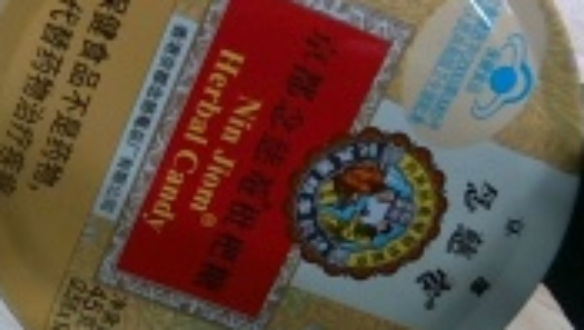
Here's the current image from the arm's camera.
How far from the camera would you say the spot at x=365, y=248 is?

approx. 8.6 centimeters

Find out if the spot at x=45, y=51 is farther than 20 centimeters from the camera

no

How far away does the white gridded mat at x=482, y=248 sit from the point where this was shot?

not in the image

Locate the round gold candy tin and estimate the distance from the camera (centimetres).

x=275, y=138, 8.0 centimeters

